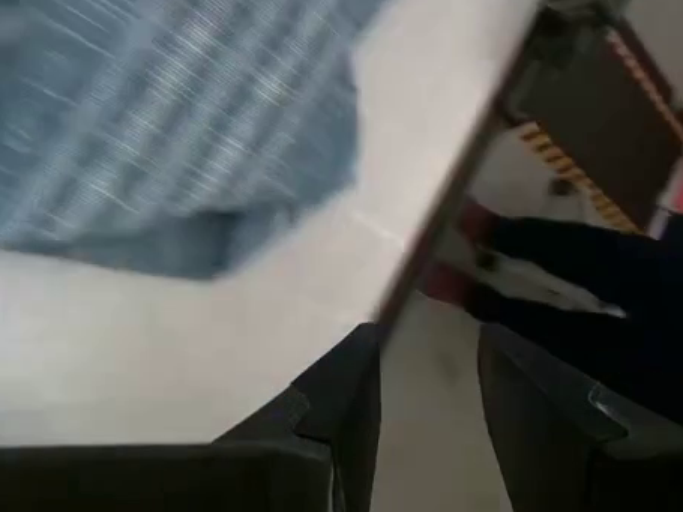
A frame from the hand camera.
The distance of the surface at (209, 213) from the surface at (374, 371) is about 19.9 cm.
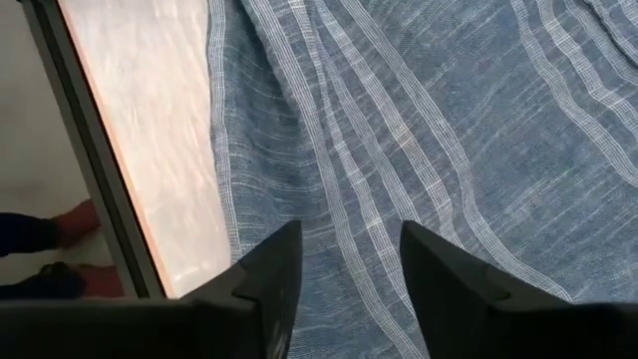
The distance of the surface at (343, 139) from the surface at (140, 175) is about 11.6 cm.
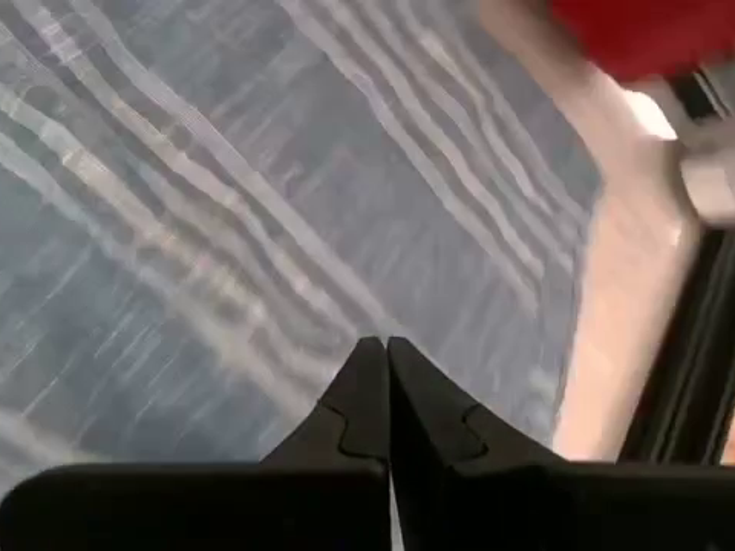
The distance of the surface at (525, 207) from the surface at (406, 126) is about 9.2 cm.
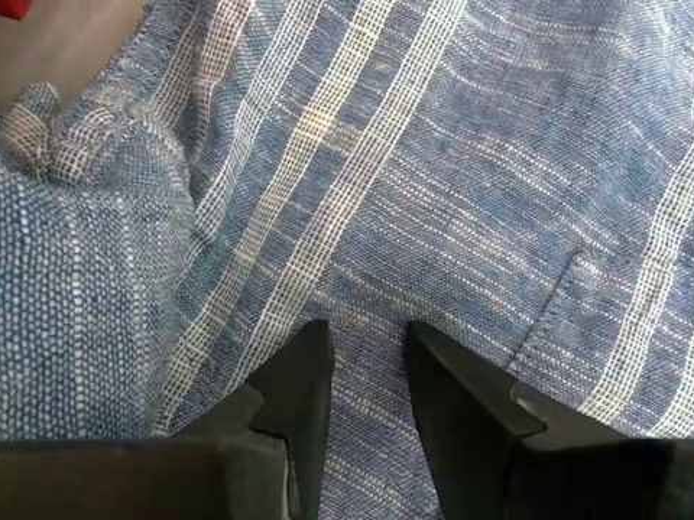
The distance of the surface at (350, 370) from the surface at (367, 426) is about 1.3 cm.
